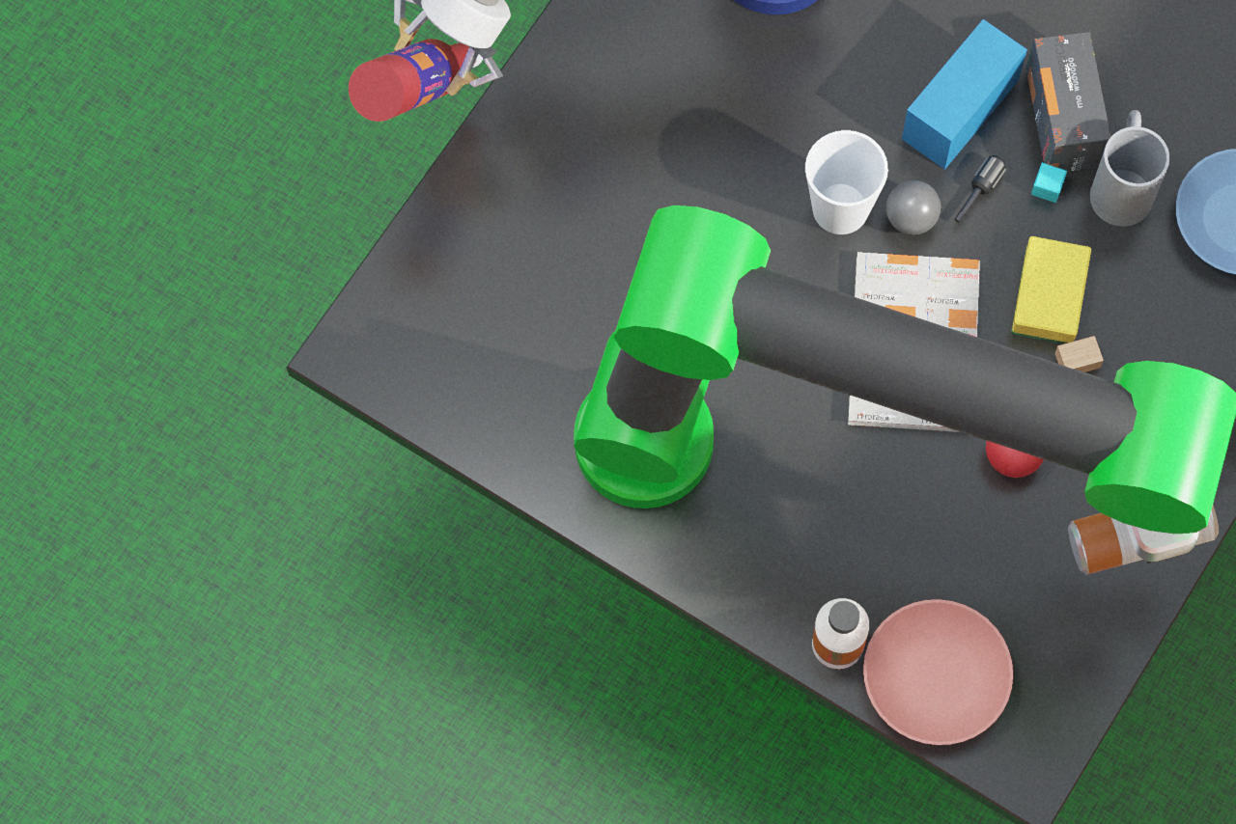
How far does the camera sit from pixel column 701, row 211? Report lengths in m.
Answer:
It's roughly 2.56 meters from the lens.
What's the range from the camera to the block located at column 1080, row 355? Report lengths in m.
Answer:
It's roughly 3.03 meters from the lens.
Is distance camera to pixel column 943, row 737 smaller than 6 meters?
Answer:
Yes.
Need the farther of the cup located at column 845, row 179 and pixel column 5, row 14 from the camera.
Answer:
Pixel column 5, row 14 is the more distant one.
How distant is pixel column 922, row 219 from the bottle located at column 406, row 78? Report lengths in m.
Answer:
0.56 meters
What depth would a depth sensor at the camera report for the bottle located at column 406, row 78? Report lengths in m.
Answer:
Close to 2.90 meters.
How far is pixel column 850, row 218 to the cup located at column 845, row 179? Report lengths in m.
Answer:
They're about 0.08 meters apart.
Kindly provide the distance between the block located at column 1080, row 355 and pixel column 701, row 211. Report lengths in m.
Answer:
Close to 0.63 meters.
